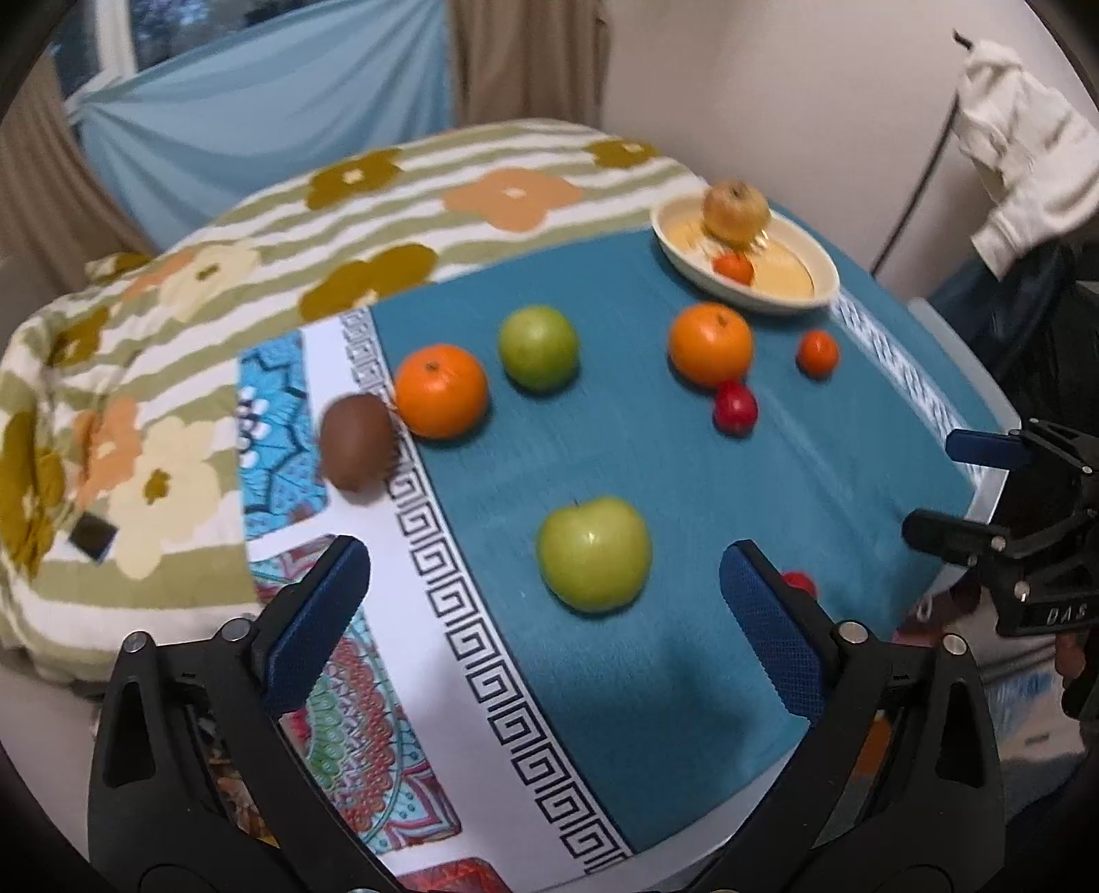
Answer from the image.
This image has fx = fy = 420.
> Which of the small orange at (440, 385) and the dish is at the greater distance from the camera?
The dish lies farther out.
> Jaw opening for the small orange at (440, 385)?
Looks like 5.5 cm.
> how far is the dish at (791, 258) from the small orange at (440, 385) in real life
Estimated: 39.4 cm.
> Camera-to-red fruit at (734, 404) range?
Roughly 24.7 cm from the viewpoint.
